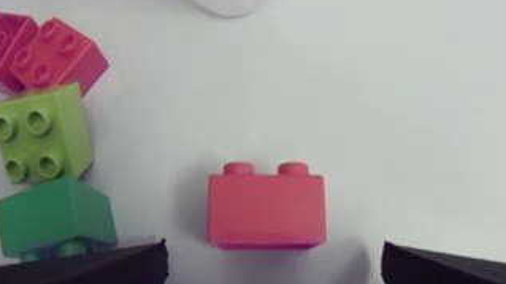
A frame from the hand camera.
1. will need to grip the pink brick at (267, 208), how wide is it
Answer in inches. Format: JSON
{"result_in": 0.8}
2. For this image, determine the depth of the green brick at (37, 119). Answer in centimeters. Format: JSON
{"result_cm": 10.1}
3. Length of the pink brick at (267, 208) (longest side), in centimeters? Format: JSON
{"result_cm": 3.1}
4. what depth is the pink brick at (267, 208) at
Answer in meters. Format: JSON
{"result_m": 0.095}
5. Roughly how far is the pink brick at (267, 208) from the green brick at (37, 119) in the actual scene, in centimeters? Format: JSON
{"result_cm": 8.2}
